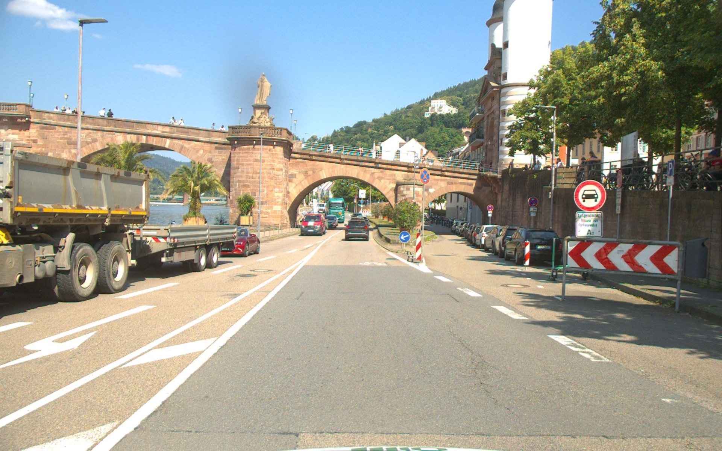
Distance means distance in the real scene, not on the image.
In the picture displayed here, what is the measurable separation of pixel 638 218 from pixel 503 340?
43.9 feet

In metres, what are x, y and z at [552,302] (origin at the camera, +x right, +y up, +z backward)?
(3.68, -1.52, -12.03)

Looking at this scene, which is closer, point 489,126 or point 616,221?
point 616,221

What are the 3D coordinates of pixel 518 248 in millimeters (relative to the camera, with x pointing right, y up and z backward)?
(5253, -882, -21042)

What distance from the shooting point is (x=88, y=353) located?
708 cm

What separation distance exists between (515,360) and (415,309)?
3946 mm

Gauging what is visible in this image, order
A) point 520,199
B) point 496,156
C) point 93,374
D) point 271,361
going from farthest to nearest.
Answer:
point 496,156, point 520,199, point 271,361, point 93,374

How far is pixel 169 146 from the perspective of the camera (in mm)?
65201

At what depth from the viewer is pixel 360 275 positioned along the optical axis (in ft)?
57.1

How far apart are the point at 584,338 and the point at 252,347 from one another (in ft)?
14.6

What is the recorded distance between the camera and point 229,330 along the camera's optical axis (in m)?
8.55

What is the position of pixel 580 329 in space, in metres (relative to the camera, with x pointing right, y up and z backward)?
(3.20, -1.53, -9.07)

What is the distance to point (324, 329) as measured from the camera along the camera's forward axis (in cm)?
871

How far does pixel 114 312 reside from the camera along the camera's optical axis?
34.0 ft

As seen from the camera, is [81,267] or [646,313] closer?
[646,313]

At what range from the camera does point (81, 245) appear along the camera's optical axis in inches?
453

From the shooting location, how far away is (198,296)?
40.7ft

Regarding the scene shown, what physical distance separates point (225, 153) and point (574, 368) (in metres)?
61.6

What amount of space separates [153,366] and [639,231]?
16961 mm

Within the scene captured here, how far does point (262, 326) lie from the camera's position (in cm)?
892

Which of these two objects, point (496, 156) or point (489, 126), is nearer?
point (496, 156)

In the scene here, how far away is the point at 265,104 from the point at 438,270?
152 feet

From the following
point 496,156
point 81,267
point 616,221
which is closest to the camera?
point 81,267
